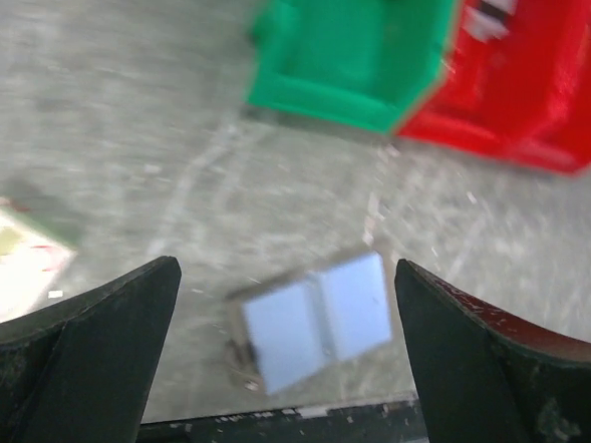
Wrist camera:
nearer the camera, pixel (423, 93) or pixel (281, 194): pixel (423, 93)
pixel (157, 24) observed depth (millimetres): 264
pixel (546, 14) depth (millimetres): 318
